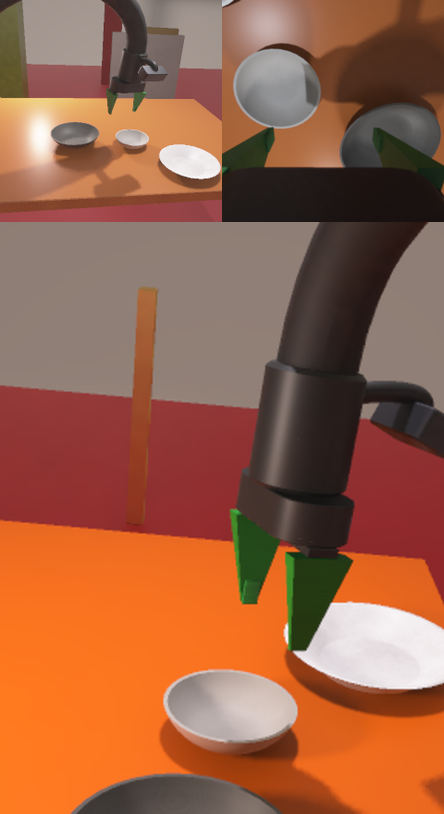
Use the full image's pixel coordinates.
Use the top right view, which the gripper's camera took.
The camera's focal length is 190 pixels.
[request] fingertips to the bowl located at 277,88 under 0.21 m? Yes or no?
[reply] yes
